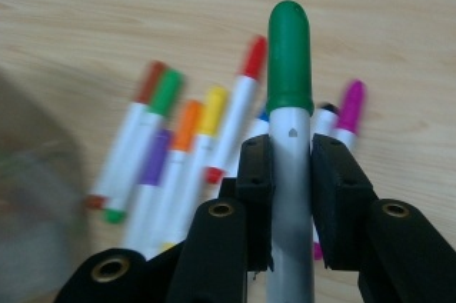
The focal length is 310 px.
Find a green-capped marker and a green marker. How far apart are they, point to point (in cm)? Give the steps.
Green-capped marker: at (290, 87), depth ≈ 11.0 cm
Green marker: at (165, 97), depth ≈ 25.9 cm
Gap across the image ≈ 9.2 cm
Depth gap = 25.9 − 11.0 = 14.9 cm
Straight-line distance = √(gap across the image² + depth gap²) = √(9.2² + 14.9²) = 17.5 cm
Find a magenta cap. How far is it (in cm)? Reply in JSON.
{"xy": [353, 100], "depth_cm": 23.0}
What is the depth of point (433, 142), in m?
0.223
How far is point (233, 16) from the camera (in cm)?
30.7
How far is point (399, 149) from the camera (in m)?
0.225
